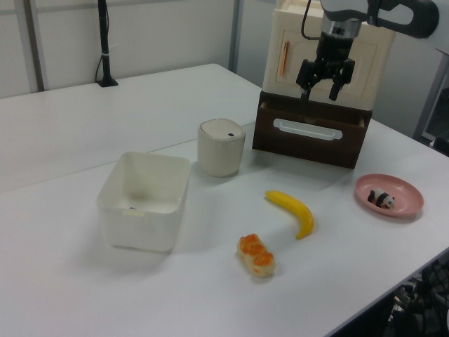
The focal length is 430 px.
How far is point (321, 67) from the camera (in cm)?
100.2
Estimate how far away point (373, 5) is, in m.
0.74
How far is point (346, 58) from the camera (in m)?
0.99
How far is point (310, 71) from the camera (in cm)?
99.4
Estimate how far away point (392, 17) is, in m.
0.72
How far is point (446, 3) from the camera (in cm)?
66.4
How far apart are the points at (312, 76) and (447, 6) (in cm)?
38.4
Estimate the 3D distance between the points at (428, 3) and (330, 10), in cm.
19.0
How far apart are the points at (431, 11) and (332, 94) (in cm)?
42.9
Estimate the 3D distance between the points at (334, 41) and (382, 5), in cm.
23.2
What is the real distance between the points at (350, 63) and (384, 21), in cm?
30.8
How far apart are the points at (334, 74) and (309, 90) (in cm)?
7.5
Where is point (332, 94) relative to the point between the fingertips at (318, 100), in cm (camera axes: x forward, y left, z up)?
1.6, -3.8, 1.7
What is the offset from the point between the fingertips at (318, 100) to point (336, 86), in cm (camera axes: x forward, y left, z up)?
-0.1, -4.4, 3.3
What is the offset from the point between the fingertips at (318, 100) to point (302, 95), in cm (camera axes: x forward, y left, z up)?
-3.1, 4.6, 0.5
